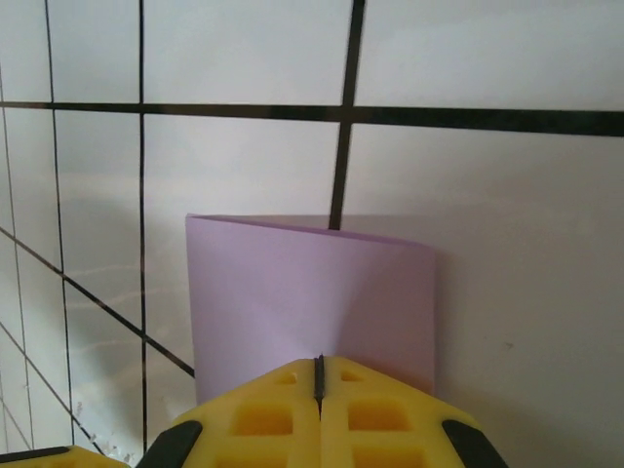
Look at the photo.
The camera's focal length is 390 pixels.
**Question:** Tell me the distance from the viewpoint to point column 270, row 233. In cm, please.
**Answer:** 11.2cm.

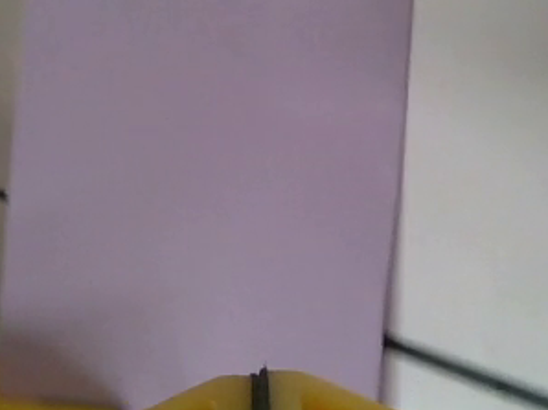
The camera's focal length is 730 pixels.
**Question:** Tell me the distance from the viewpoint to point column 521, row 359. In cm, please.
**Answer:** 15.3cm.

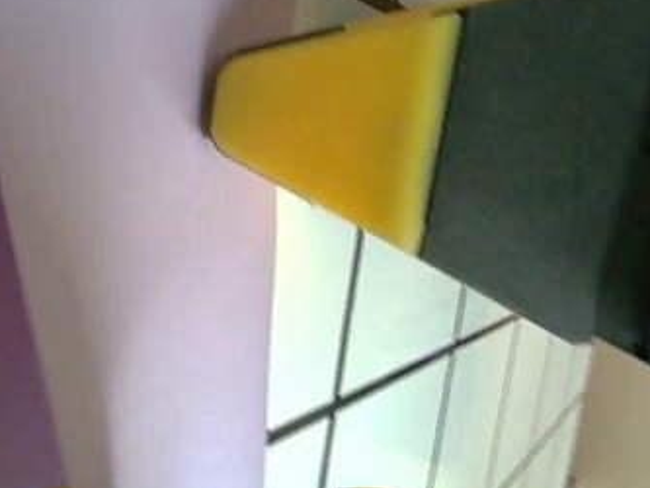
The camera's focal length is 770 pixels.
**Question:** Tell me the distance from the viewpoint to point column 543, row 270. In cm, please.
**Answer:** 12.3cm.

